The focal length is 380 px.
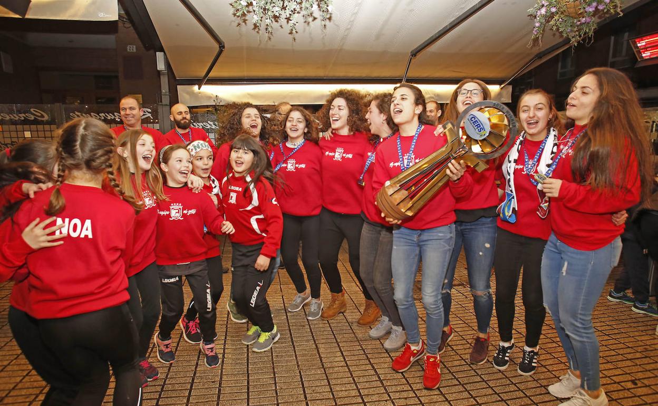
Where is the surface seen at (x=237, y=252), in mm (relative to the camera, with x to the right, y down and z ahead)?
(-729, 397, 3020)

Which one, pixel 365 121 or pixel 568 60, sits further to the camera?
pixel 568 60

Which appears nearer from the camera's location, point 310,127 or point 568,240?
point 568,240

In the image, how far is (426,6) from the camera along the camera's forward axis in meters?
5.25

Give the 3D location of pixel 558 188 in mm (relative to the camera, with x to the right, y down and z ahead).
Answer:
(1243, -79, 2057)

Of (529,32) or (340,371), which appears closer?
(340,371)

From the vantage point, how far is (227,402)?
237 centimetres

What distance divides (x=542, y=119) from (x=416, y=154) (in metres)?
0.85

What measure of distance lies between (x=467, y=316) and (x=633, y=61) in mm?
4847

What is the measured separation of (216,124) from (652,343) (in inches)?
265

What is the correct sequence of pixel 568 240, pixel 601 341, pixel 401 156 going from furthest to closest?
pixel 601 341 > pixel 401 156 > pixel 568 240

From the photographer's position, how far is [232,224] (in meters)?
3.00

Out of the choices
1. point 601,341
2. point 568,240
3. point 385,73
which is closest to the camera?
point 568,240

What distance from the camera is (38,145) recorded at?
232 cm

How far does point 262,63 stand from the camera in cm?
684

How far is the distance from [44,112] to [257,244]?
5.25 meters

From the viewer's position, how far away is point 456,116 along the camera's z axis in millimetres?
2838

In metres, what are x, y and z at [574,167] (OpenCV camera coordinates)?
(1.36, -0.20, 2.09)

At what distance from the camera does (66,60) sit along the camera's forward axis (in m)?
7.61

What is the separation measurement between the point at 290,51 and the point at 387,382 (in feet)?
18.0

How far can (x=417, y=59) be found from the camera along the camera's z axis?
703cm

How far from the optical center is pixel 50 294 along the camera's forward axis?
5.06 ft

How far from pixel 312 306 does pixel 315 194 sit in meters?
1.08
